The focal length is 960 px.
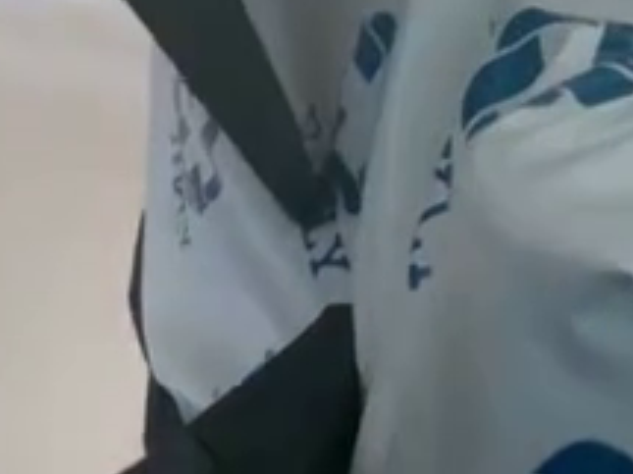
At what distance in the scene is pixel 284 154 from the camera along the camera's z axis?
124mm

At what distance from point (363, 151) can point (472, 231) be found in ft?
0.117

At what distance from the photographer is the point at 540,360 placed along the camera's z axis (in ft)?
0.238

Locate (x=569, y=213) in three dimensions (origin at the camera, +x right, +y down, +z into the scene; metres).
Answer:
(0.020, -0.002, 0.075)

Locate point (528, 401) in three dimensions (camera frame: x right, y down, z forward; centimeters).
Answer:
(1.7, 1.3, 7.3)

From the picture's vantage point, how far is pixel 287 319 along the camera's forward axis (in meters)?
0.128

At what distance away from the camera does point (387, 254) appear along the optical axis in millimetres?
96

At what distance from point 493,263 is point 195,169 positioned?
0.076 meters

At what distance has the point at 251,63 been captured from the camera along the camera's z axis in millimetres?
118

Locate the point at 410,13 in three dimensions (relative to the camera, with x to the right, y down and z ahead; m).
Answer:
(0.011, -0.025, 0.107)

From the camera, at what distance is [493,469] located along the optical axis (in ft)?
0.246

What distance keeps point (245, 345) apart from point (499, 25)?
60 millimetres

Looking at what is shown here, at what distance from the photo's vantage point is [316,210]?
0.410ft

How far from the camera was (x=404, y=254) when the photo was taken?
0.303 ft

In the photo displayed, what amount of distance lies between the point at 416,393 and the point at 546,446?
0.014m

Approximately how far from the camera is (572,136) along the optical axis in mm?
83
